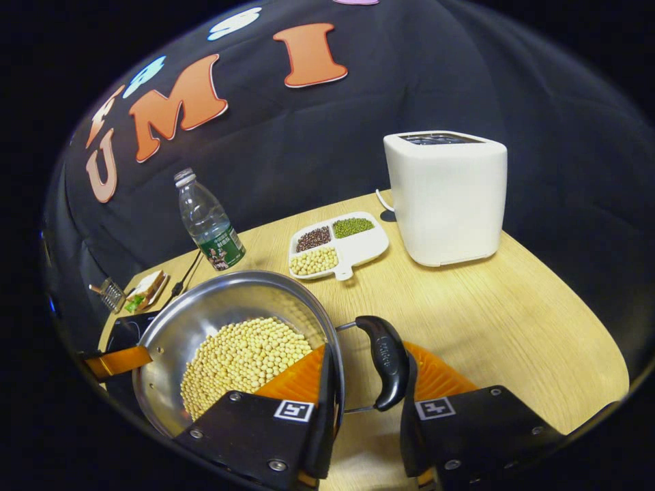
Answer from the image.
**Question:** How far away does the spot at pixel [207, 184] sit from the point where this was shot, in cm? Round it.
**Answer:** 56 centimeters or so.

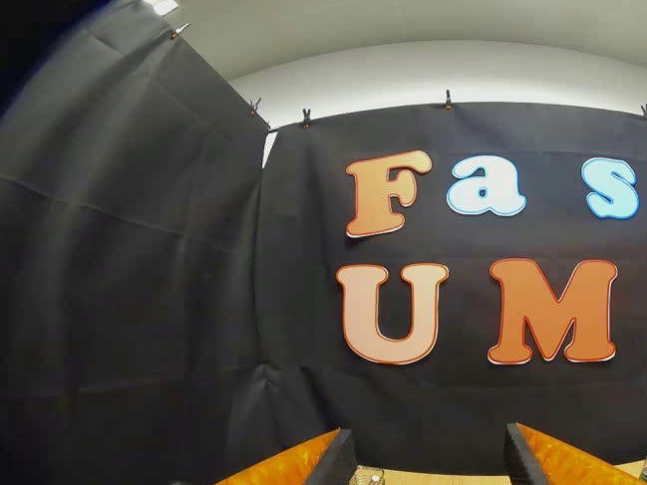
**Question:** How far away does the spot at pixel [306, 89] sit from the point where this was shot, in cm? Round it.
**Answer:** 267 centimeters or so.

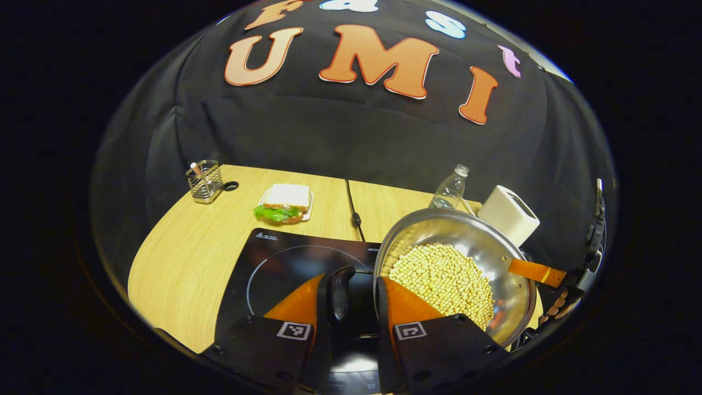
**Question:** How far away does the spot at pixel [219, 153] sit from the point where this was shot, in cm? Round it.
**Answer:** 64 centimeters or so.

